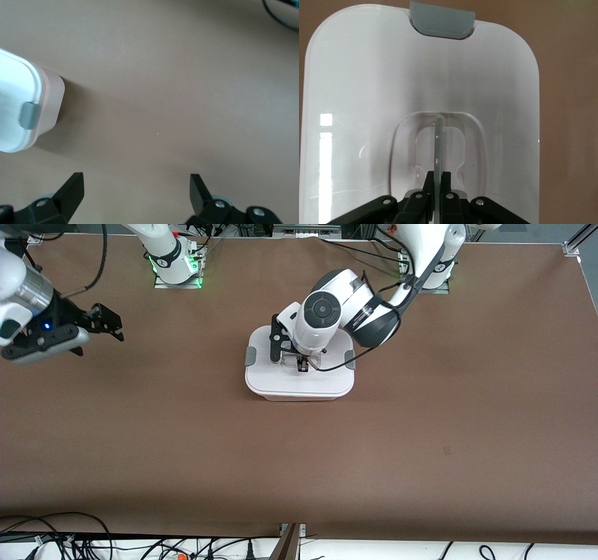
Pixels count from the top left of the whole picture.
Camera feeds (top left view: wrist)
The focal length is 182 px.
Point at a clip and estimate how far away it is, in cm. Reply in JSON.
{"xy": [28, 115], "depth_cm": 44.9}
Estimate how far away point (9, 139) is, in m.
0.462
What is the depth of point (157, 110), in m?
0.581
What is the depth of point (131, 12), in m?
0.546
